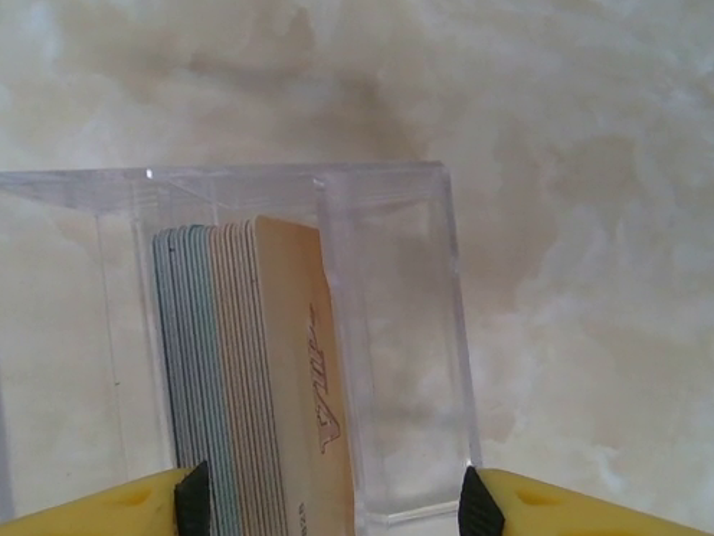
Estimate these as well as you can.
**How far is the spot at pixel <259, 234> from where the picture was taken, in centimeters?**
About 10.4cm.

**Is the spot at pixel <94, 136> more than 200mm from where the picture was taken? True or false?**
False.

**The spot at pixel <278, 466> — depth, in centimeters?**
About 10.0cm.

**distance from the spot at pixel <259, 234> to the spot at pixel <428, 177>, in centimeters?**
About 9.5cm.

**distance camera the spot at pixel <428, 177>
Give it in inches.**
About 7.3in.

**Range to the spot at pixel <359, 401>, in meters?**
About 0.176m.

